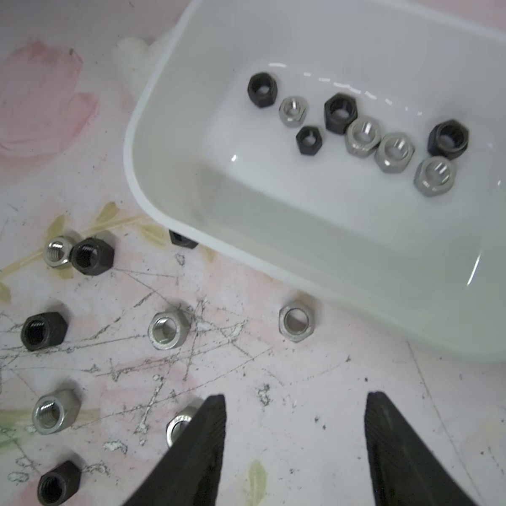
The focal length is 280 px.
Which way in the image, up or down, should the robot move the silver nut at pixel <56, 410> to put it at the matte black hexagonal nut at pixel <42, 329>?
up

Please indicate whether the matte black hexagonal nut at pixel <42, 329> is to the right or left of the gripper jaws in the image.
left

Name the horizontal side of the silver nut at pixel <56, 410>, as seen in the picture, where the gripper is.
right

